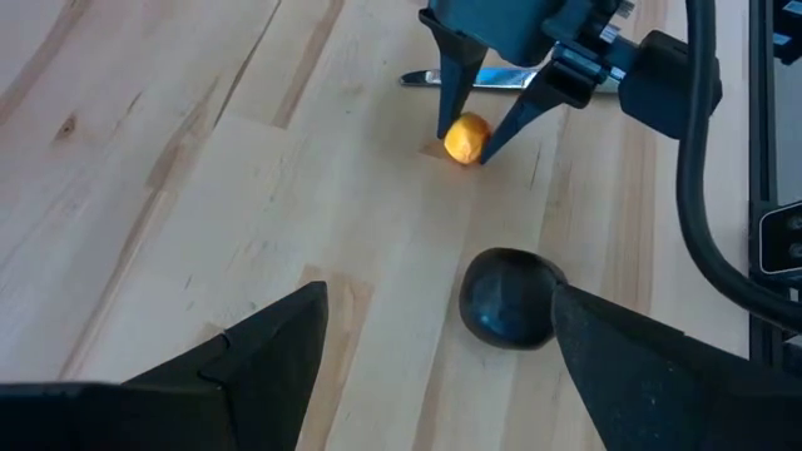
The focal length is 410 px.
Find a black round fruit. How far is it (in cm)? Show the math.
Position in the image: (508, 297)
Opposite edges: (496, 346), (522, 251)
Apparent size = √((522 - 496)² + (346 - 251)²) = 98 px
Actual size ≈ 5.0 cm
Distance from the camera = focal length · actual size / apparent size = 410 · 5.0 / 98 = 20.9 cm
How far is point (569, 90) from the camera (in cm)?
19.7
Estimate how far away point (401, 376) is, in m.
0.224
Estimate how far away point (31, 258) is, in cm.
22.5
